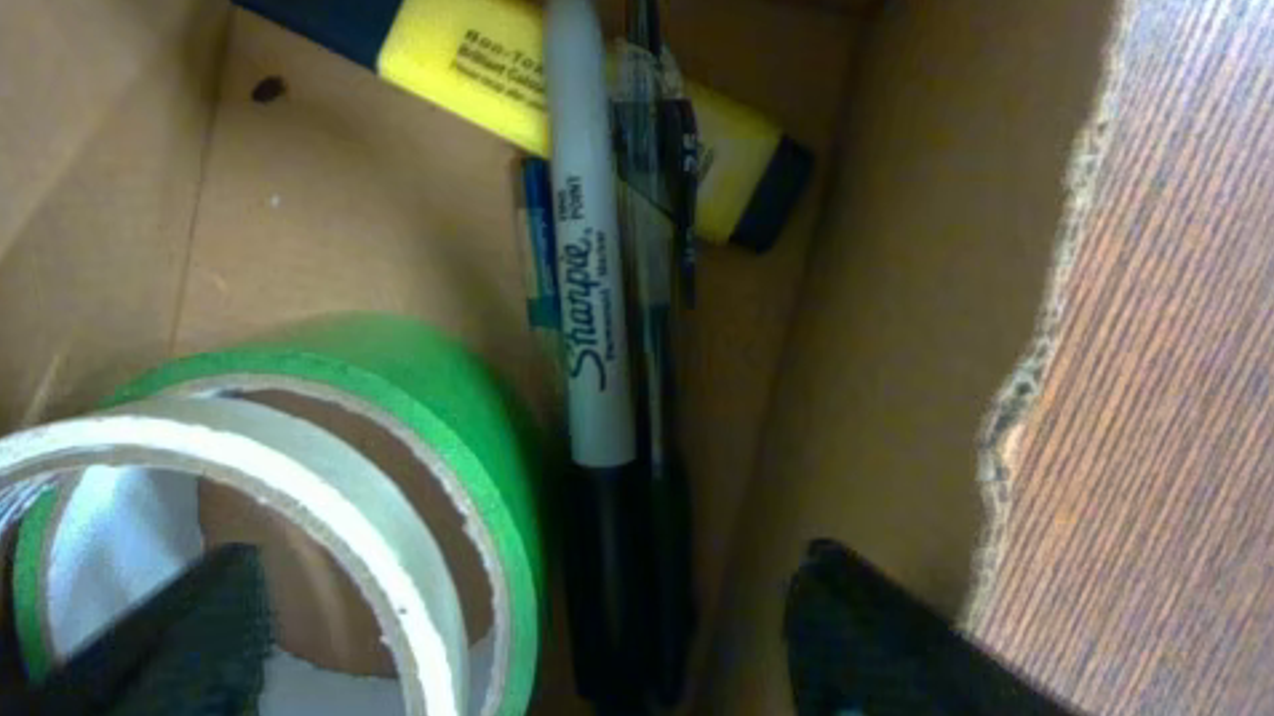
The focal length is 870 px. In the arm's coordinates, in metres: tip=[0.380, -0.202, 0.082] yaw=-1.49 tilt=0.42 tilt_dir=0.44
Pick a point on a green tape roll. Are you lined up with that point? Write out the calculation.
Green tape roll: at (377, 359)
Where the gripper would land: (597, 439)
Offset right in the picture ≈ -0.035 m
Offset up in the picture ≈ 0.018 m
Picture right, in the arm's axes = (cos(yaw), sin(yaw)) = (cos(-1.49), sin(-1.49)) = (0.081, -0.997)
Picture up, in the arm's axes = (-sin(yaw), cos(yaw)) = (0.997, 0.081)
Move = offset right × picture right + offset up × picture up = -0.035 × (0.081, -0.997) + 0.018 × (0.997, 0.081) = (0.015, 0.036) m
Target = tip + move = (0.380, -0.202) + (0.015, 0.036) = (0.395, -0.166) m
Distance to move = √(0.015² + 0.036²) = 0.039 m
Lined up (within 0.02 m)? 0.039 ≥ 0.02, so no
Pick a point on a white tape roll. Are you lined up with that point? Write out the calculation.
White tape roll: at (236, 442)
Where the gripper would land: (597, 439)
Offset right in the picture ≈ -0.041 m
Offset up in the picture ≈ 0.012 m
Picture right, in the arm's axes = (cos(yaw), sin(yaw)) = (cos(-1.49), sin(-1.49)) = (0.081, -0.997)
Picture up, in the arm's axes = (-sin(yaw), cos(yaw)) = (0.997, 0.081)
Move = offset right × picture right + offset up × picture up = -0.041 × (0.081, -0.997) + 0.012 × (0.997, 0.081) = (0.009, 0.042) m
Target = tip + move = (0.380, -0.202) + (0.009, 0.042) = (0.389, -0.160) m
Distance to move = √(0.009² + 0.042²) = 0.043 m
Lined up (within 0.02 m)? 0.043 ≥ 0.02, so no
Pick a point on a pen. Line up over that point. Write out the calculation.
Pen: at (604, 476)
Where the gripper would land: (597, 439)
Offset right in the picture ≈ 0.002 m
Offset up in the picture ≈ -0.006 m
Picture right, in the arm's axes = (cos(yaw), sin(yaw)) = (cos(-1.49), sin(-1.49)) = (0.081, -0.997)
Picture up, in the arm's axes = (-sin(yaw), cos(yaw)) = (0.997, 0.081)
Move = offset right × picture right + offset up × picture up = 0.002 × (0.081, -0.997) + (-0.006) × (0.997, 0.081) = (-0.006, -0.002) m
Target = tip + move = (0.380, -0.202) + (-0.006, -0.002) = (0.374, -0.204) m
Distance to move = √((-0.006)² + (-0.002)²) = 0.006 m
Lined up already (within 0.02 m)? 0.006 < 0.02, so yes
